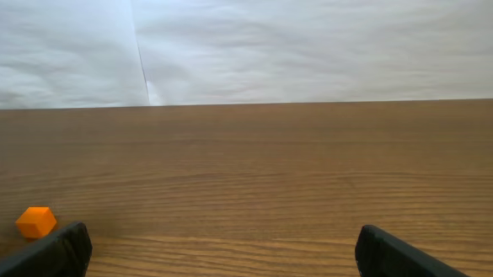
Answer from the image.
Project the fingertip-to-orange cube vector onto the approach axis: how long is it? about 16.5 cm
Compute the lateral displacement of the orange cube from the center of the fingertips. 21.9 cm to the left
